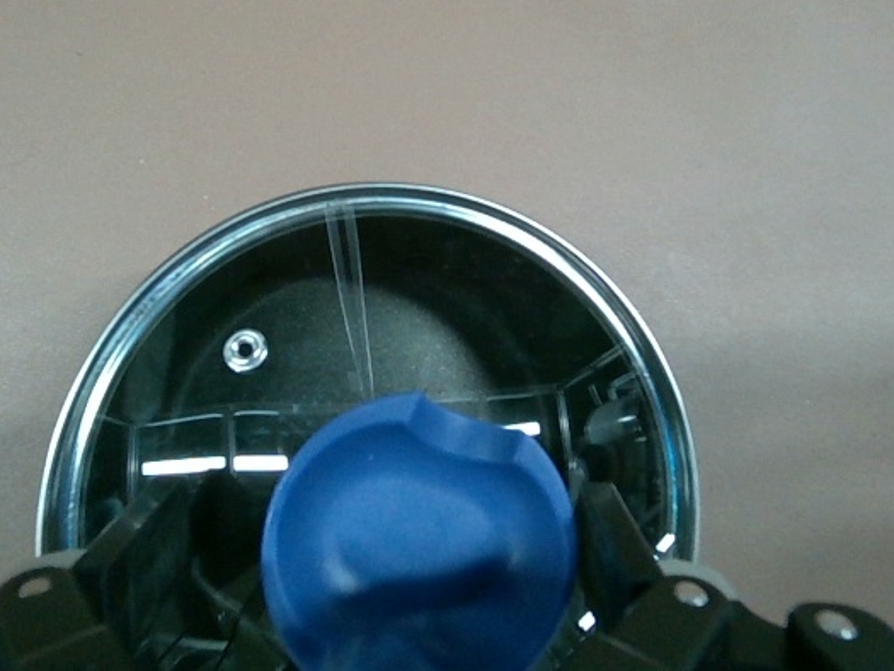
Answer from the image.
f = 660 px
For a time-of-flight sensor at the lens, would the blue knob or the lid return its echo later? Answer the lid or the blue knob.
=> The lid
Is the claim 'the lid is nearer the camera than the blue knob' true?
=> No
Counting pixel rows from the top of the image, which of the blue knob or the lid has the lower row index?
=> The lid
